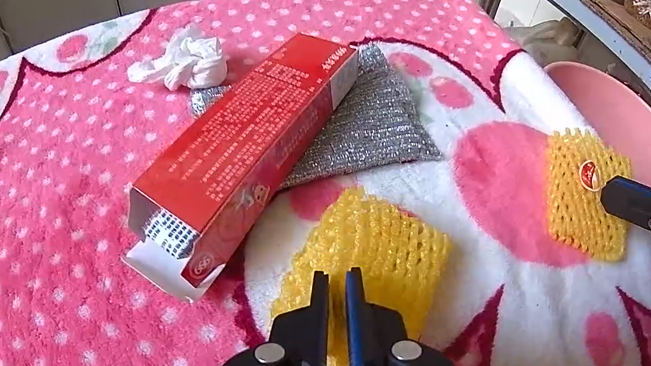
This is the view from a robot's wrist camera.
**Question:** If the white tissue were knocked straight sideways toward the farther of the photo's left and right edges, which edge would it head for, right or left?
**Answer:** right

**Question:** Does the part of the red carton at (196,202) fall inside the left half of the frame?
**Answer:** yes

